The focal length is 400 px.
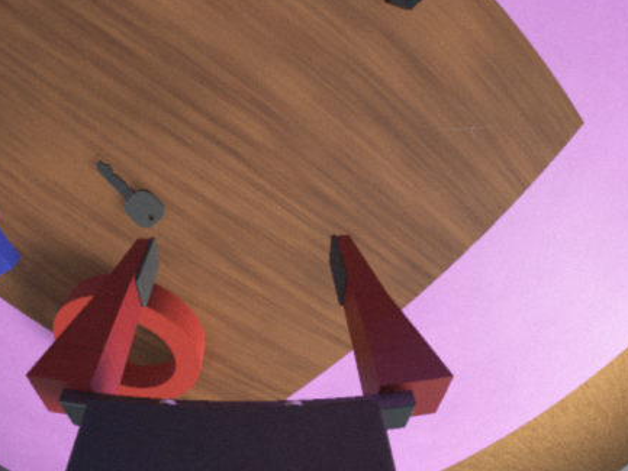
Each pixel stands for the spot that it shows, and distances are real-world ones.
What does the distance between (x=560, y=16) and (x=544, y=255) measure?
16.7 cm

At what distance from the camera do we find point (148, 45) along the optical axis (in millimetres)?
175

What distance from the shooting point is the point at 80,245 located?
0.758 ft

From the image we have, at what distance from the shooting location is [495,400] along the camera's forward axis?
365 millimetres

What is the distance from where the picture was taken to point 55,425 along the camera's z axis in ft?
1.138

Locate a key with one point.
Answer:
(135, 200)

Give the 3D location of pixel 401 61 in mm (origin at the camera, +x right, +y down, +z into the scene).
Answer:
(47, -88, 192)

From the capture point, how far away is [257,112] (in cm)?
20.0

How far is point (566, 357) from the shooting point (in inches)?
13.60

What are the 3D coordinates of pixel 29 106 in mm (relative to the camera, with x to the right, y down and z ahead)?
(-161, -72, 181)

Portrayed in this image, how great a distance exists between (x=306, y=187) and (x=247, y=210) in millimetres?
37

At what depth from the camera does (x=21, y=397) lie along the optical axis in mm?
321

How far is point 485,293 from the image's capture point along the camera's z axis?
28.2 centimetres
